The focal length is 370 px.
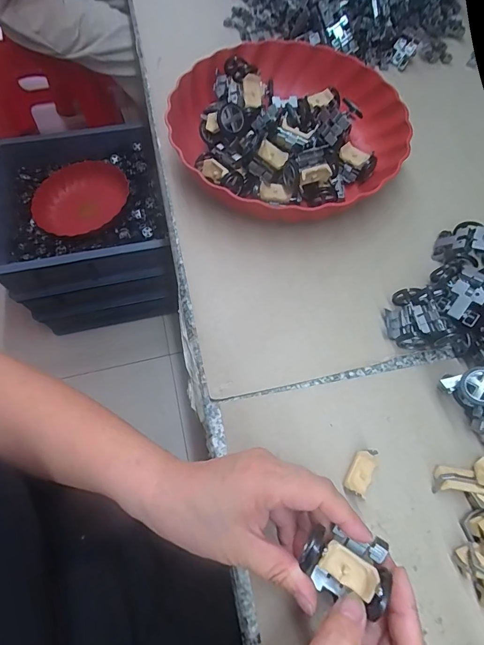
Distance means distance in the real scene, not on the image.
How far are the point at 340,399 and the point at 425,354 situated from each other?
0.297 feet

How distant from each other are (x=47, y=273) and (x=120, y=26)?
2.140 ft

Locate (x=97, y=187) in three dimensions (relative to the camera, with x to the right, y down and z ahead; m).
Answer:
(-0.397, -0.372, 1.027)

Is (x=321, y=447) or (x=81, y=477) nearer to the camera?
(x=81, y=477)

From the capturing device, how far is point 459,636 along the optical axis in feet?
0.809

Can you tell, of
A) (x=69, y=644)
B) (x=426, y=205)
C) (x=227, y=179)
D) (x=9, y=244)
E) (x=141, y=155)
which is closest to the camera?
(x=69, y=644)

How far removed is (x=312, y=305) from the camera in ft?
1.139

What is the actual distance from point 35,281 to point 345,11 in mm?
808

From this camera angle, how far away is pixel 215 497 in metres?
0.220

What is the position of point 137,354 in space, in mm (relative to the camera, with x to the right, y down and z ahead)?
(-316, 97, 1130)

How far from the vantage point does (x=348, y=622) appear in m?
0.199

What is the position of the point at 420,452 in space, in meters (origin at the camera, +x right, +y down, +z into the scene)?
(0.141, 0.102, 0.294)

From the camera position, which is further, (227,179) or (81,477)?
(227,179)

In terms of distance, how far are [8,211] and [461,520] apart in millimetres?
1190

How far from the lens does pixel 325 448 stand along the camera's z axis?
0.294m

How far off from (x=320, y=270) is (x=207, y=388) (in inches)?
6.26

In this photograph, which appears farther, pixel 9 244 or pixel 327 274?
pixel 9 244

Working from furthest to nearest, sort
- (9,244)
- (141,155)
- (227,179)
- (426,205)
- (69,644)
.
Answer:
(141,155)
(9,244)
(426,205)
(227,179)
(69,644)

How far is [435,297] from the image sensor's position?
32.2cm

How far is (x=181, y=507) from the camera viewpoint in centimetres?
22.4

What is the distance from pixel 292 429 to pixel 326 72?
420mm

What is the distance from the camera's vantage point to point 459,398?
316 millimetres

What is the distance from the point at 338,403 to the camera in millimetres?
309
